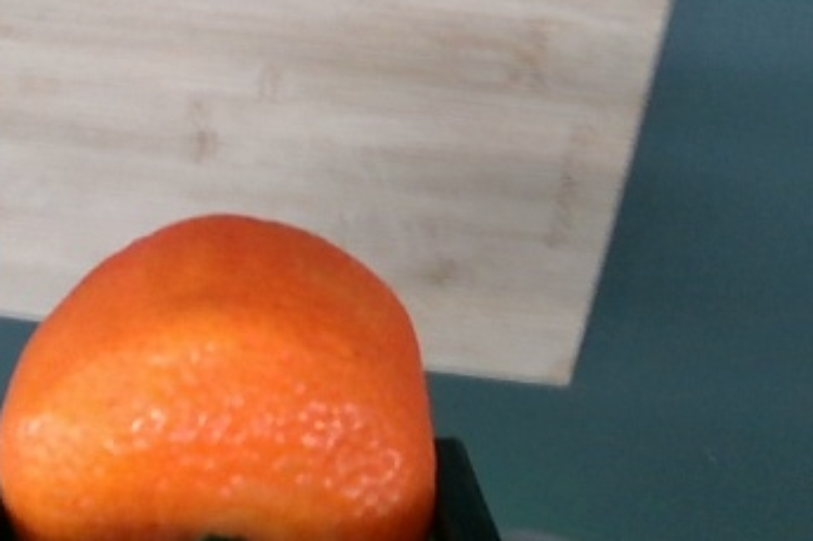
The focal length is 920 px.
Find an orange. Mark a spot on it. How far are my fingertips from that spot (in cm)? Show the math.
Where the fingertips would meet: pixel (233, 519), depth ≈ 16.4 cm
Orange: pixel (218, 447), depth ≈ 11.7 cm
Forward = object depth - fingertip depth = 11.7 - 16.4 = -4.7 cm
Right of the fingertips ≈ 0.1 cm
Down from the fingertips ≈ -2.7 cm
Total distance = √(forward² + right² + down²) = √((-4.7)² + 0.1² + (-2.7)²) = 5.4 cm
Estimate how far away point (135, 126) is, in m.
0.469
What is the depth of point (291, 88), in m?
0.453
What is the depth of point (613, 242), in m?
0.483
